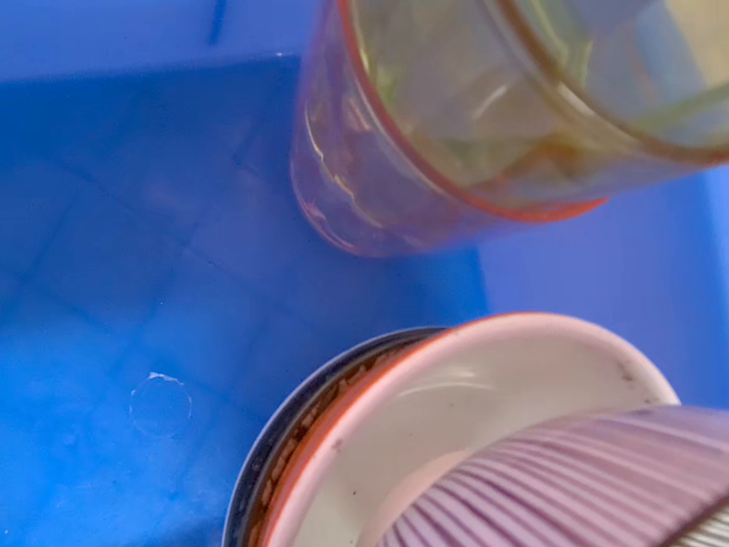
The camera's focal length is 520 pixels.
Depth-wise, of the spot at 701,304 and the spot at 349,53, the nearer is the spot at 349,53.
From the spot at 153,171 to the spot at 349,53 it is 99 millimetres.
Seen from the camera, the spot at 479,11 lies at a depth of 77 millimetres.
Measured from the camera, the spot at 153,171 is 178 millimetres away.
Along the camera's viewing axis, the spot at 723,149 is 83 millimetres out.
